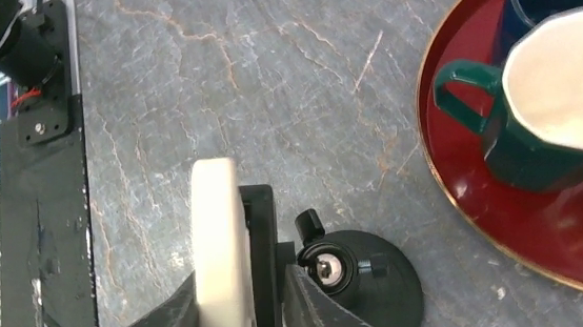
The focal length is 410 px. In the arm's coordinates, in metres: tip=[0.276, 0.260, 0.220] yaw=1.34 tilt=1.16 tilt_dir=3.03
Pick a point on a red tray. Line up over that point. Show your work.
Red tray: pixel (544, 231)
Spot straight below the gripper: (250, 277)
Error right in the image ~ 0.171 m
Error up in the image ~ 0.052 m
Image right, in the arm's axes = (cos(yaw), sin(yaw)) = (cos(1.34), sin(1.34)) = (0.229, 0.973)
Image up, in the arm's axes = (-sin(yaw), cos(yaw)) = (-0.973, 0.229)
Move = error right * image right + error up * image up = 0.171 * (0.229, 0.973) + 0.052 * (-0.973, 0.229) = (-0.011, 0.178) m
New position = tip + move = (0.276, 0.260) + (-0.011, 0.178) = (0.265, 0.438) m
Distance to move = sqrt((-0.011)**2 + 0.178**2) = 0.178 m
Lined up before the move (within 0.02 m)? 0.178 >= 0.02, so no
